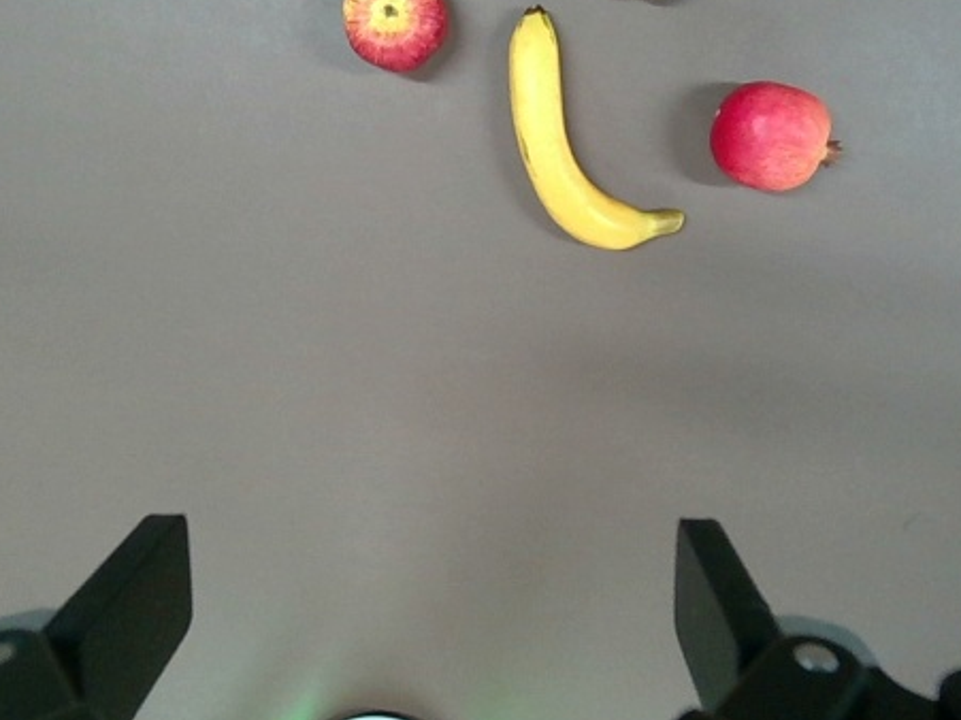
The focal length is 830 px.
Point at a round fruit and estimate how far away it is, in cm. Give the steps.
Pixel: (772, 128)
Edges: (713, 155), (828, 114)
Span in pixels = sqrt((828 - 713)**2 + (155 - 114)**2) = 122 px
Actual span ~ 7.9 cm
Depth = focal length * actual span / span in pixels = 830 * 7.9 / 122 = 53.7 cm
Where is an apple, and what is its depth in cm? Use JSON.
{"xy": [395, 1], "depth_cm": 54.7}
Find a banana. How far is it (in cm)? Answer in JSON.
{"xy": [608, 224], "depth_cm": 59.6}
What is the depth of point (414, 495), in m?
0.677
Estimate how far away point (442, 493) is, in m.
0.676
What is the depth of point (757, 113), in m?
0.549
